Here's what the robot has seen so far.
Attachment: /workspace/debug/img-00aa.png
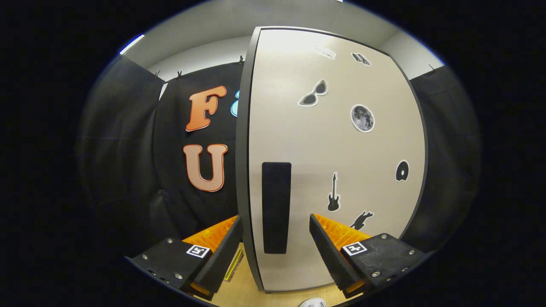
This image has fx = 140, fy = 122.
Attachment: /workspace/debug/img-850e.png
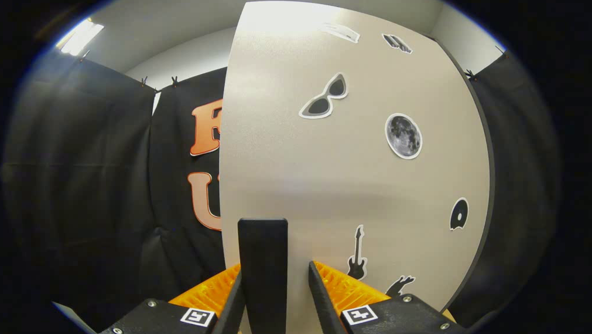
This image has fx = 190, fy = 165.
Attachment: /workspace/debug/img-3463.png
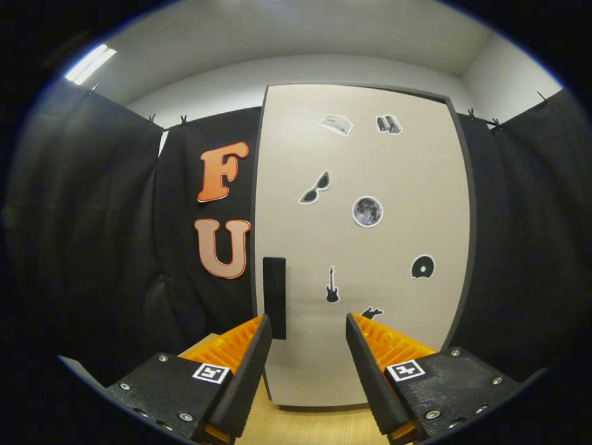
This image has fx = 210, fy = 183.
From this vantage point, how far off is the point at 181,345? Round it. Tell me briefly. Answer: The point at 181,345 sits 87cm from the camera.
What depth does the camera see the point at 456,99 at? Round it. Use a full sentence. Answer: In camera coordinates, the point at 456,99 has a depth of 80cm.
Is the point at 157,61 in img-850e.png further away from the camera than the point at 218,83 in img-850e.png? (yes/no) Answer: Yes
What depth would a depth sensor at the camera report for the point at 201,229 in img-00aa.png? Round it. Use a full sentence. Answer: The distance between the lens and the point at 201,229 in img-00aa.png is 82cm.
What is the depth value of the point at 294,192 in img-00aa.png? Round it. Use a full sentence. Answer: Looking through the camera, the point at 294,192 in img-00aa.png is about 18cm away.
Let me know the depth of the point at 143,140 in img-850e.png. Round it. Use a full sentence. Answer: From the lens, the point at 143,140 in img-850e.png is about 86cm away.
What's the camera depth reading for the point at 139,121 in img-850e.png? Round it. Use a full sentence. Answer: The camera sees the point at 139,121 in img-850e.png at a depth of 85cm.
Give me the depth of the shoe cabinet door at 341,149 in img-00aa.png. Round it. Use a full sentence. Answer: Along the camera's viewing axis, the shoe cabinet door at 341,149 in img-00aa.png is 18cm out.
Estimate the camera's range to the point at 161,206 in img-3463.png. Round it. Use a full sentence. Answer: The camera is separated from the point at 161,206 in img-3463.png by 100cm.
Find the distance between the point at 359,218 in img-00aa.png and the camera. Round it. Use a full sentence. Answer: From where the picture was taken, the point at 359,218 in img-00aa.png is about 18cm away.
